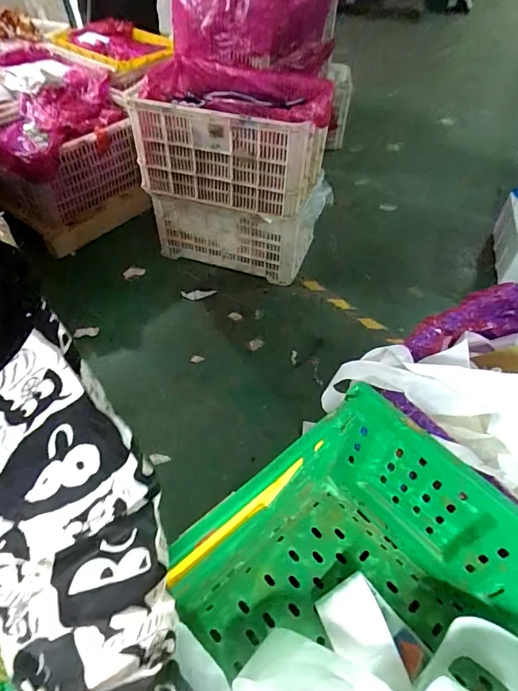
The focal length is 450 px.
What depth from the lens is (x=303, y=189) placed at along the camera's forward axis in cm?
155.2

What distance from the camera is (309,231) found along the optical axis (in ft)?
5.658

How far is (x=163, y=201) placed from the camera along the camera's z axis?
1.659 metres

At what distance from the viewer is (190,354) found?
64.00 inches

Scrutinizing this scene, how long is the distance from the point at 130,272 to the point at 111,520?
1727mm

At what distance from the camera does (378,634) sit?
0.480 m

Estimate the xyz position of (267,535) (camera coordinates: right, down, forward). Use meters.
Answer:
(0.010, 0.238, 0.562)

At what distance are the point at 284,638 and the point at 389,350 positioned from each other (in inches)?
18.49

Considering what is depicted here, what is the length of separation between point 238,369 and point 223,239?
1.701 feet

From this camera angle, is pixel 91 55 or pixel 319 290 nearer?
pixel 319 290

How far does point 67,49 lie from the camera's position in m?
2.150

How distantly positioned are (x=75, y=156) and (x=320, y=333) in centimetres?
116.2

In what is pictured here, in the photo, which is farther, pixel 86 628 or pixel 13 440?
pixel 86 628

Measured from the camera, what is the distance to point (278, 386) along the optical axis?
1541 mm

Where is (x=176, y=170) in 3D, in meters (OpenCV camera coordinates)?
(-0.282, -0.598, 1.531)

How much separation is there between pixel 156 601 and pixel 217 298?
1.476 meters

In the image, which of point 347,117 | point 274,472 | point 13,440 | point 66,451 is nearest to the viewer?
point 13,440

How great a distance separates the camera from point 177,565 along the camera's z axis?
1.294 ft

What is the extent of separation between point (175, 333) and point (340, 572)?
1.274 meters

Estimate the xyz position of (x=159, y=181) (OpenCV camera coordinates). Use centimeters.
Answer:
(-35.4, -58.4, 159.6)

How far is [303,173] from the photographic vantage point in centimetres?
143.6

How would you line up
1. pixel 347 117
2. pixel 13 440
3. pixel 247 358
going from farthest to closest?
pixel 347 117 → pixel 247 358 → pixel 13 440

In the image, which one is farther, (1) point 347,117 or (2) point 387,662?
(1) point 347,117
